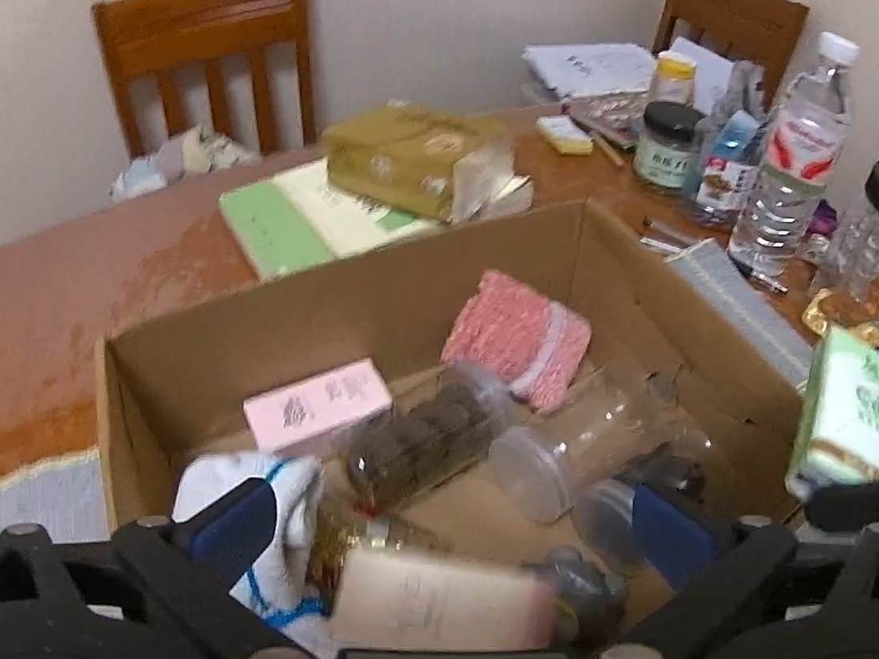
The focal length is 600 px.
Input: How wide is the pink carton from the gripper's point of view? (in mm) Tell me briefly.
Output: 45 mm wide.
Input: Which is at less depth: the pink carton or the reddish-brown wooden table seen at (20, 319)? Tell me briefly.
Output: Going with the pink carton.
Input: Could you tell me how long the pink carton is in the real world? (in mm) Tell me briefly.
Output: My estimate is 80 mm.
